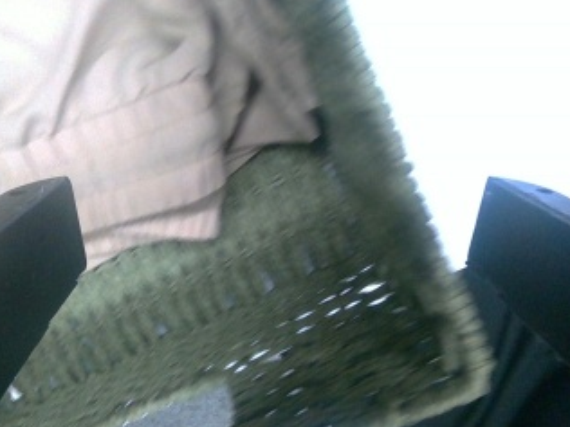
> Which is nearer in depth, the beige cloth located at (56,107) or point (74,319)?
beige cloth located at (56,107)
